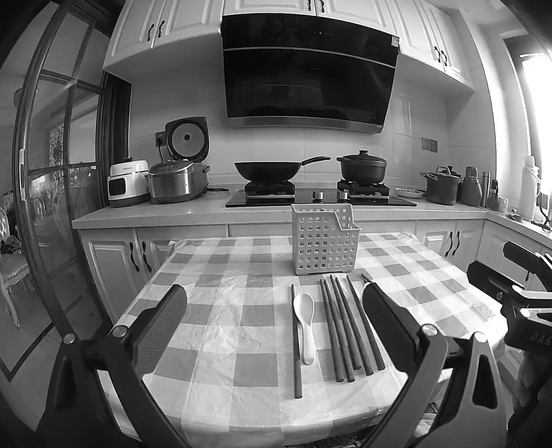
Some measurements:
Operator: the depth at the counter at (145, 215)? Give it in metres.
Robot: 0.678 meters
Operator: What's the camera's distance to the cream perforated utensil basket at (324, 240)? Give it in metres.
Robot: 0.447 meters
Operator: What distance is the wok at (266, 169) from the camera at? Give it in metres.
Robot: 0.854 meters
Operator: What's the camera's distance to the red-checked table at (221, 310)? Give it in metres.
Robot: 0.355 meters
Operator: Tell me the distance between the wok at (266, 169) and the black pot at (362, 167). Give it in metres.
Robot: 0.432 meters
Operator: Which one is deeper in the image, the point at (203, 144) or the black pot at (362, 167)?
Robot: The point at (203, 144)
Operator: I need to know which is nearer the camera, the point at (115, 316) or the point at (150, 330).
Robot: The point at (150, 330)
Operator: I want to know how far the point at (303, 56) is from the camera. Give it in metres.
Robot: 0.788 meters
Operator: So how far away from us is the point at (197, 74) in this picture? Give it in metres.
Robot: 1.020 meters
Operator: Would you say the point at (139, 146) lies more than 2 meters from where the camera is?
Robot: No
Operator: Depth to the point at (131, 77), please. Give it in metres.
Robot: 0.906 meters
